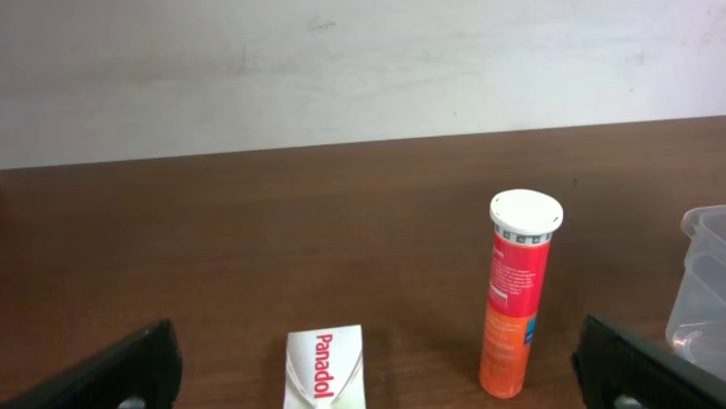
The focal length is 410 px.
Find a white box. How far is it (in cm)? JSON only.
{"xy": [323, 351], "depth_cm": 26.2}
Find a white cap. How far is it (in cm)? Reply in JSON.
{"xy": [528, 213], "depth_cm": 19.9}
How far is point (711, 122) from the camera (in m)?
0.62
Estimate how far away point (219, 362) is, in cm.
29.4
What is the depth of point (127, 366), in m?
0.08
